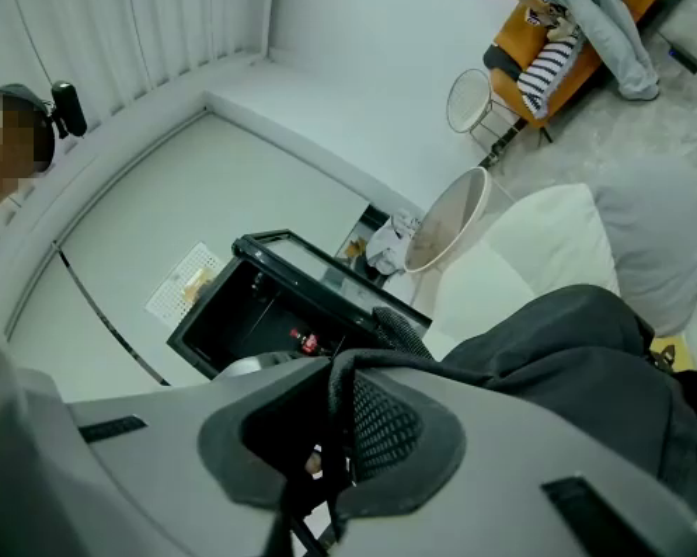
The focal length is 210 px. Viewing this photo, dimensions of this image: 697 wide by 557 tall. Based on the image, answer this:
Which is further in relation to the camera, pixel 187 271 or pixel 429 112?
pixel 429 112

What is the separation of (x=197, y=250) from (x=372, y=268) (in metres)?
1.213

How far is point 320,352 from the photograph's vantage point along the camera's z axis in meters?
0.752

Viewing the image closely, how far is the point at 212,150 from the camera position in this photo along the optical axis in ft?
4.378

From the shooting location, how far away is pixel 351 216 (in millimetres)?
1504

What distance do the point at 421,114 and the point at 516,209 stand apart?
190.5cm

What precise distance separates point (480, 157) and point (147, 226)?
2.867m

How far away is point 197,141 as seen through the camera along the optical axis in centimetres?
131.7

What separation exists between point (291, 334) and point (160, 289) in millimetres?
525

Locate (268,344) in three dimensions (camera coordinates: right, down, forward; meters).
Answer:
(-0.277, 0.235, 0.708)

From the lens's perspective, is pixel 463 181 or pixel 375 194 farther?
pixel 375 194

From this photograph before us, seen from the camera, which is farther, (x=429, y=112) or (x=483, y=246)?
(x=429, y=112)

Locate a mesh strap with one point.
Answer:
(379, 428)

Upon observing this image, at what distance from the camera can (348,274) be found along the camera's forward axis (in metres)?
0.989

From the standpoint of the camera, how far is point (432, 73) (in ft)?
4.242

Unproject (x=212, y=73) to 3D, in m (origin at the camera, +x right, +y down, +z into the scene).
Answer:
(-1.310, -1.932, 1.243)

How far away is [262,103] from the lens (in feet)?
4.393

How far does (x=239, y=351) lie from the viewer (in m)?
0.657
